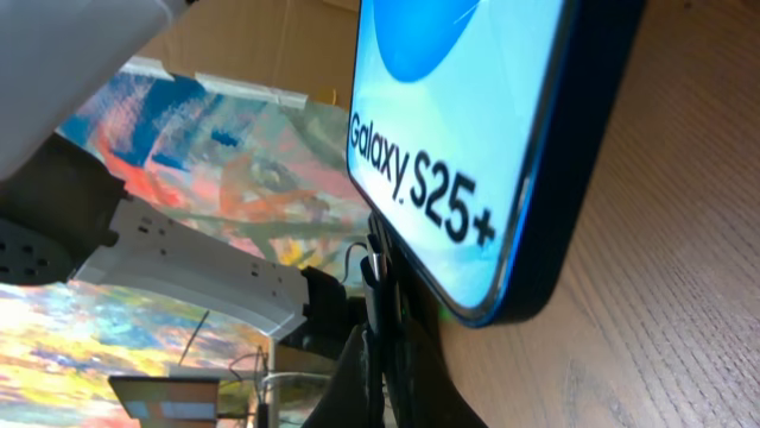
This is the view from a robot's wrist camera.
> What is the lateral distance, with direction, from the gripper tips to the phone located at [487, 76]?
right: 0.5 in
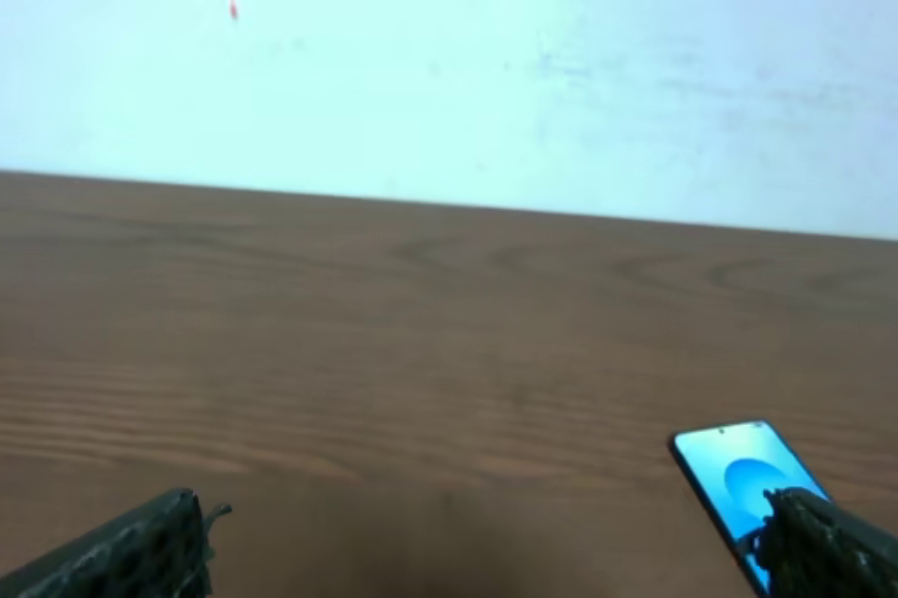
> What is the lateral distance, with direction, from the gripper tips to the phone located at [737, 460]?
right: 6.2 in
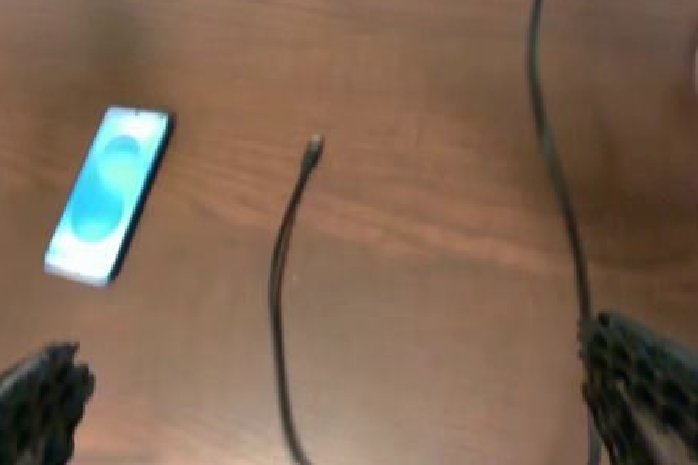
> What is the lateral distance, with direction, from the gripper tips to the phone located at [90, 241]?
left: 7.5 in
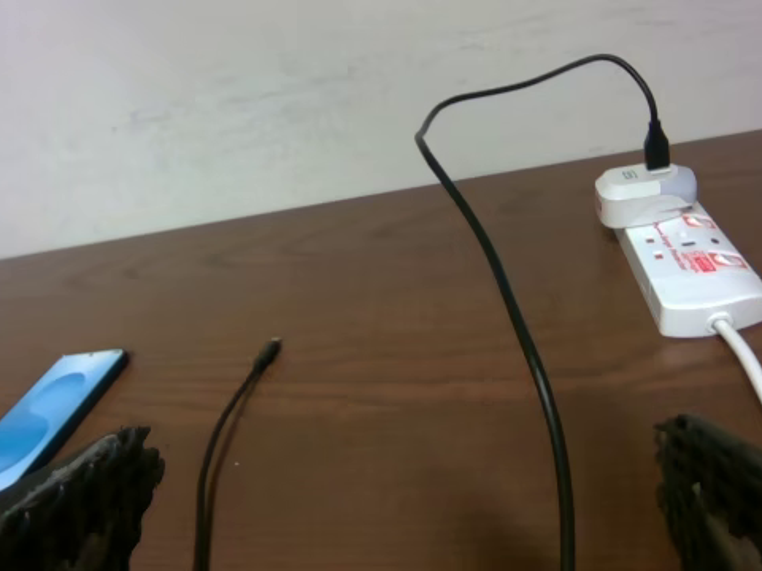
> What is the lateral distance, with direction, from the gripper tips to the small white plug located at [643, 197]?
right: 7.2 in
